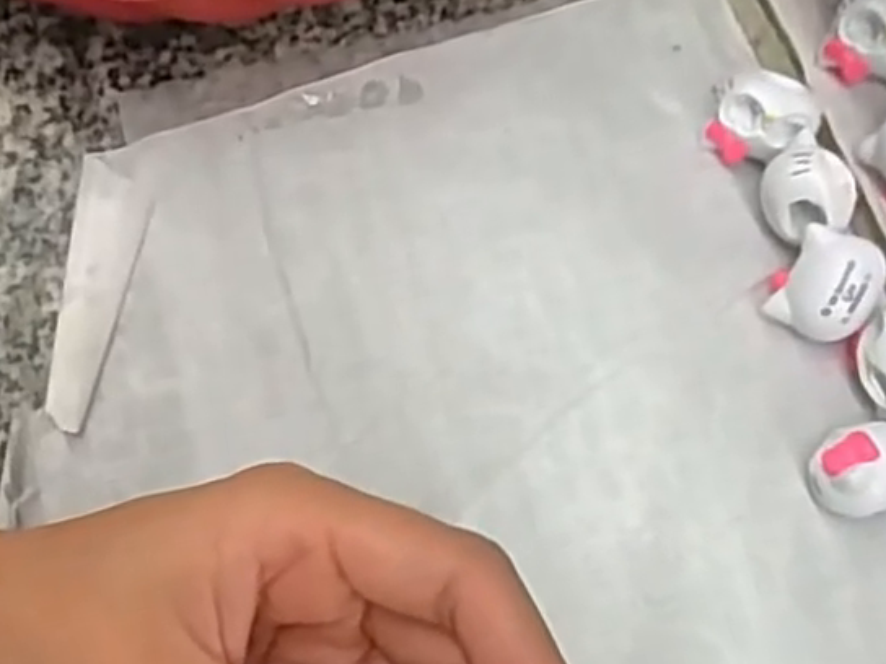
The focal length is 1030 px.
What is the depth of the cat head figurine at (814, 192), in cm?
25.4
